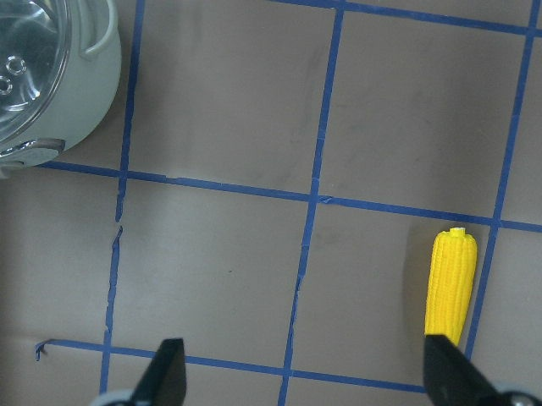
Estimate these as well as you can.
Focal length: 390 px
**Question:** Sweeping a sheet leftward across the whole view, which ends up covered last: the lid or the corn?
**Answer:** the lid

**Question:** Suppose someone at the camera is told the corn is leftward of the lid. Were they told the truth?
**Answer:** no

